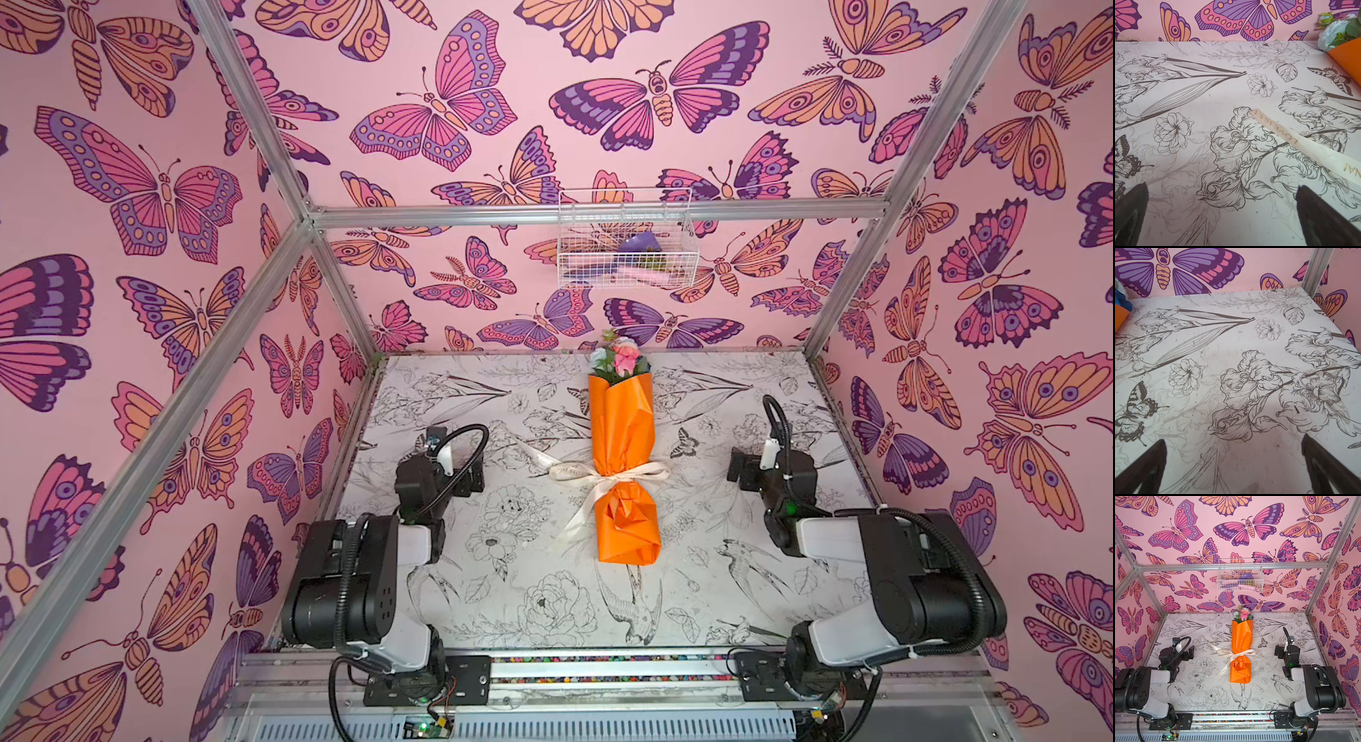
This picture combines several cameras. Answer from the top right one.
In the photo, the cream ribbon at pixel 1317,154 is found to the right of the gripper.
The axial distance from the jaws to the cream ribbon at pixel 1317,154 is 9cm.
